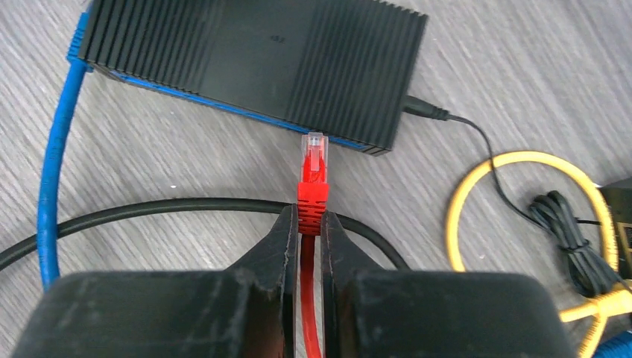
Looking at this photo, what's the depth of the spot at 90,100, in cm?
15.7 cm
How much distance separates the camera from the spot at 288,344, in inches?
2.6 in
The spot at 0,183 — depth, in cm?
15.3 cm
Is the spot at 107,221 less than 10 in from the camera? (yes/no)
Yes
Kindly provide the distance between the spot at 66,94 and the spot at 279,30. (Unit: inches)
3.7 in
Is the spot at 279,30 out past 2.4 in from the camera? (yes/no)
Yes
